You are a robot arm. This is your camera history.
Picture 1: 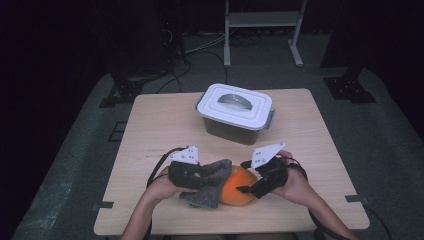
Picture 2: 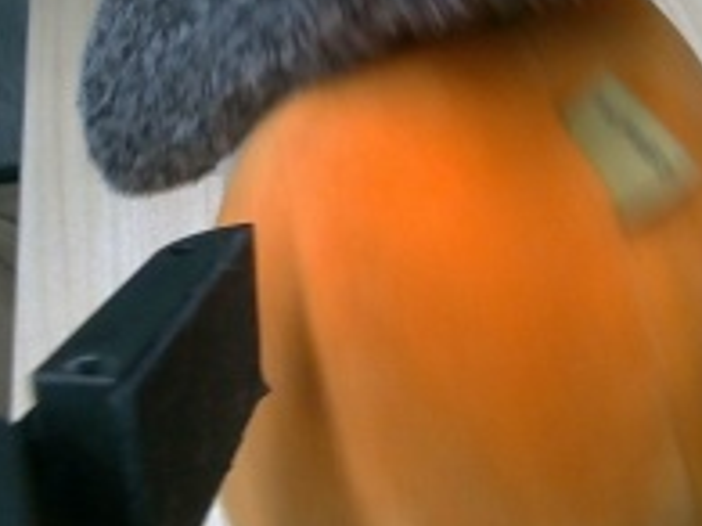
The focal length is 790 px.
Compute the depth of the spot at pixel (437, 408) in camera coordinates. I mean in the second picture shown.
10.3 cm
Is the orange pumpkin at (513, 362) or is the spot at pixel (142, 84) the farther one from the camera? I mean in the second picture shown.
the spot at pixel (142, 84)
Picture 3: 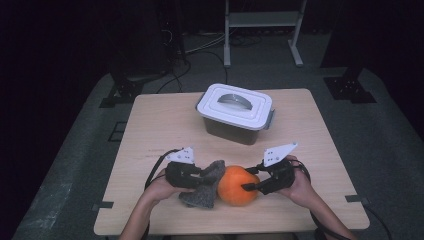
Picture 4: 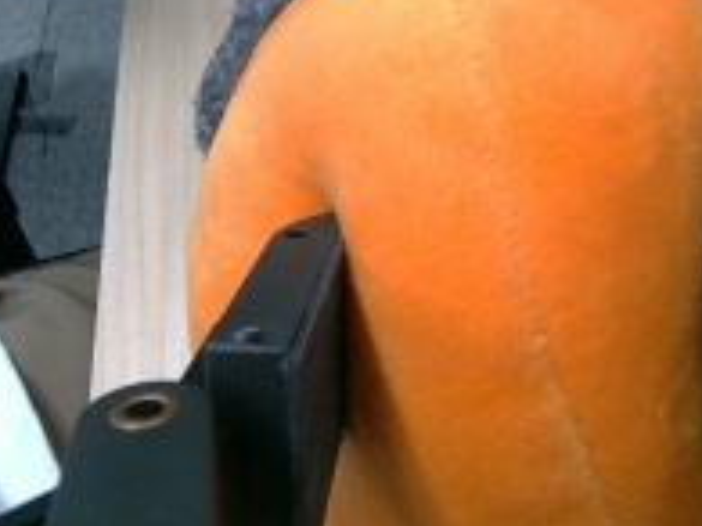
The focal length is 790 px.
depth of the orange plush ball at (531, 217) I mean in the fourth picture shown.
7.7 cm
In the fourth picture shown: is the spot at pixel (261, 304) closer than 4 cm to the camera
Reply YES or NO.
NO
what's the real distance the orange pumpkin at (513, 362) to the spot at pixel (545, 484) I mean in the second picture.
1.6 cm
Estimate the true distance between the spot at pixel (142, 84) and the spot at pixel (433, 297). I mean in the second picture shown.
6.8 cm
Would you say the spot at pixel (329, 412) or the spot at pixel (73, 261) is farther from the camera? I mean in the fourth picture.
the spot at pixel (73, 261)
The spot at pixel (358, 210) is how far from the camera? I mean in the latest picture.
8.7 cm
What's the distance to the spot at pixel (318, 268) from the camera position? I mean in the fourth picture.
8.5 cm
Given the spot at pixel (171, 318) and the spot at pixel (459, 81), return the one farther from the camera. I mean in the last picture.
the spot at pixel (171, 318)
